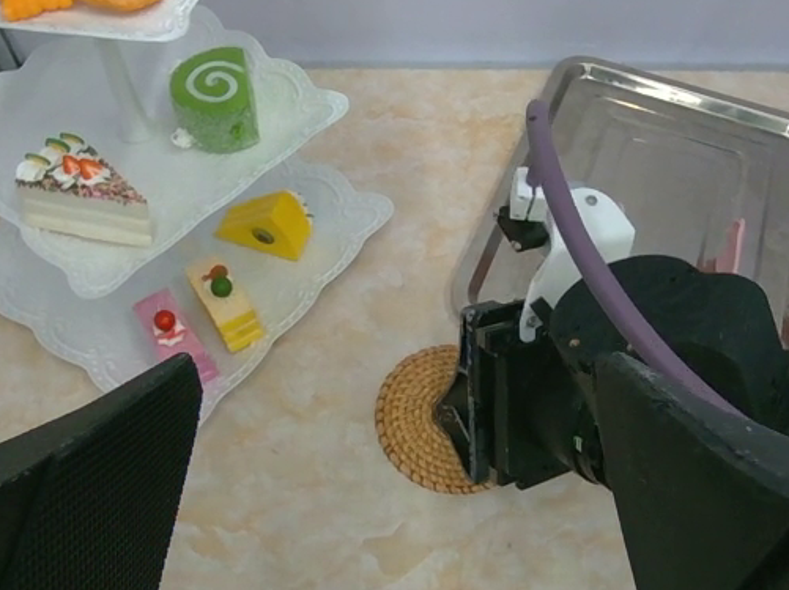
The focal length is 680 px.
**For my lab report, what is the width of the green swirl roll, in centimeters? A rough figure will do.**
approximately 5 cm

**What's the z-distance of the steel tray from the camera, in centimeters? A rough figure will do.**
approximately 61 cm

